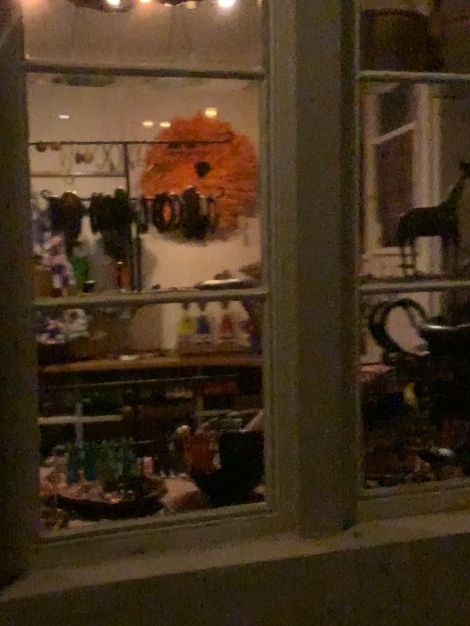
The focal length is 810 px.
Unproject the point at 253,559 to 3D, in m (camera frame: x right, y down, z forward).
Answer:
(0.04, 0.51, 1.69)

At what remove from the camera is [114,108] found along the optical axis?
15.0 ft

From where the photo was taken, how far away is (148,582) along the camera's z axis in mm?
1612

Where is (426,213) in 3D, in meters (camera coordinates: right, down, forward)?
(0.47, -0.24, 2.01)

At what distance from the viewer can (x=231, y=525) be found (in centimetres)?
175

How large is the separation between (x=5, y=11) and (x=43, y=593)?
3.63 ft

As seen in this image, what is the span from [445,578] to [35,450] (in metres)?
0.95

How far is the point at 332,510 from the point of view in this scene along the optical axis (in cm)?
180

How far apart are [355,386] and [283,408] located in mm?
184

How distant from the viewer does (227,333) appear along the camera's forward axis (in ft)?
15.1

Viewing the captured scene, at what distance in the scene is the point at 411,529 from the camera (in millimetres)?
1814

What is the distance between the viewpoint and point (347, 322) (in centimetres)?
180

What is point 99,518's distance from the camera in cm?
172

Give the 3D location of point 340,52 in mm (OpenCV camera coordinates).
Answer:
(225, -559, 1728)

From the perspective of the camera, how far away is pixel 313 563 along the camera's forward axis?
1729 mm
